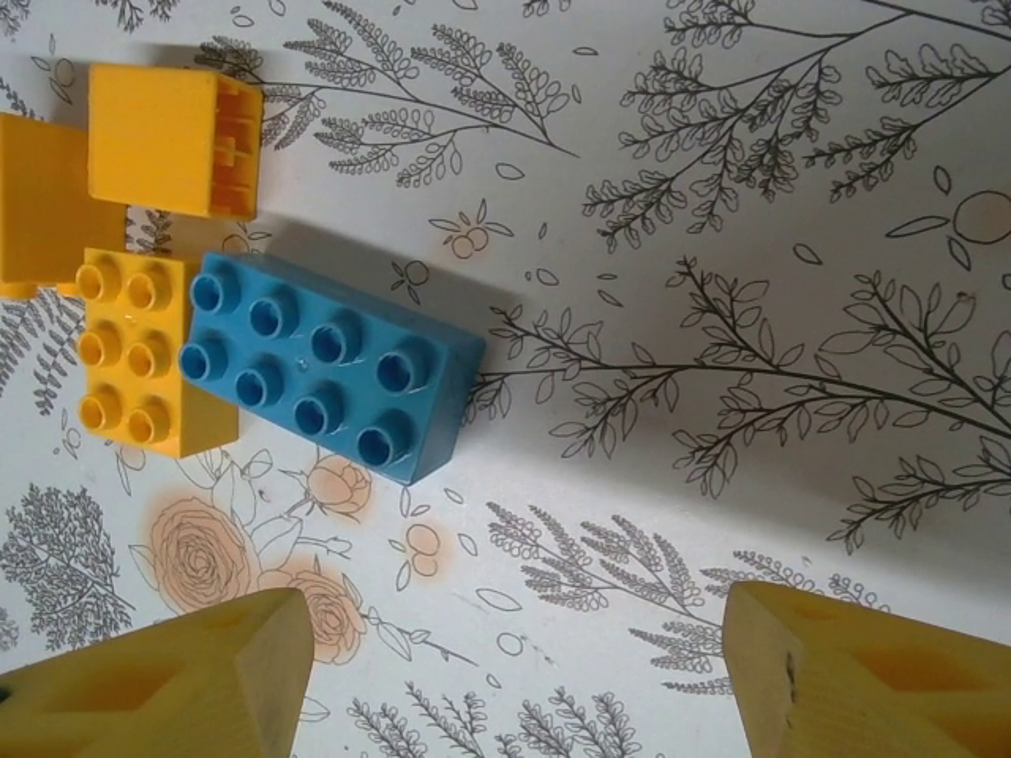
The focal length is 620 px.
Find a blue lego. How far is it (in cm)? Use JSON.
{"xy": [349, 370], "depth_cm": 12.8}
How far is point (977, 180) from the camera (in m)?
0.103
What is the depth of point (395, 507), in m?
0.152
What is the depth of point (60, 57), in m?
0.167
